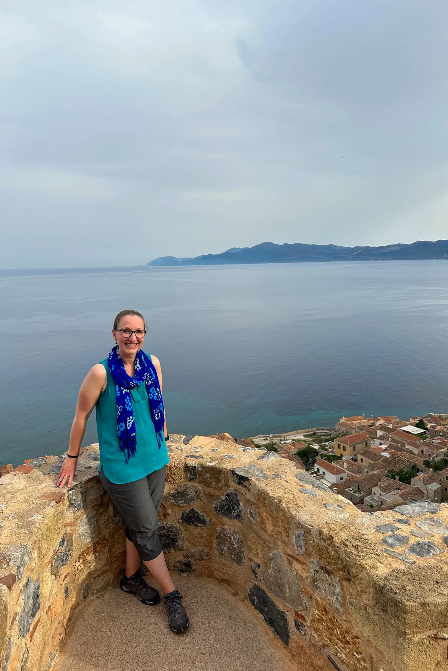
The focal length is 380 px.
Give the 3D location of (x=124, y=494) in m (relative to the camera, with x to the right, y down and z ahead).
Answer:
(-0.61, 0.98, 2.37)

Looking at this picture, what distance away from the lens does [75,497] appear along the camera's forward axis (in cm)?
248

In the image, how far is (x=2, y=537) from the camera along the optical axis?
6.64 ft

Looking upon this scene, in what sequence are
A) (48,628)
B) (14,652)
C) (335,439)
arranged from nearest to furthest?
(14,652), (48,628), (335,439)

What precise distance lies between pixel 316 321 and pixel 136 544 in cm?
5512

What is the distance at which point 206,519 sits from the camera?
9.45 ft

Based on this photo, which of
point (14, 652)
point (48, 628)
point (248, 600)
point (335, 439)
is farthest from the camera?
point (335, 439)

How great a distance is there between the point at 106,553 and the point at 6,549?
1020 millimetres

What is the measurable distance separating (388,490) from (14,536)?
2102 cm

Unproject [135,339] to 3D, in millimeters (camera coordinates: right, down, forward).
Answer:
(-550, 24, 2383)

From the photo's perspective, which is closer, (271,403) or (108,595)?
(108,595)

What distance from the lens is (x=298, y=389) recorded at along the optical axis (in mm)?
33438

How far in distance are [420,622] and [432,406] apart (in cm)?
3373

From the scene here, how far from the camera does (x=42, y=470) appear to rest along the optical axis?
9.25 feet

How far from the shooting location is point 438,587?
5.56 feet

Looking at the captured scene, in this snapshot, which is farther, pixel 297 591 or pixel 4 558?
pixel 297 591

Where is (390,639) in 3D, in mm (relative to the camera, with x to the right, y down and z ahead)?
(723, 1322, 1665)

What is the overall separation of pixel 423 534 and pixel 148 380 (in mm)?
1818

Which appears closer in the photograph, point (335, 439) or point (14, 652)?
point (14, 652)

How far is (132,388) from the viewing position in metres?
2.37

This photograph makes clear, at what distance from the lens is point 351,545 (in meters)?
1.95

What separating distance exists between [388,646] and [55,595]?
1.85 metres

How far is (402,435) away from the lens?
83.6 feet
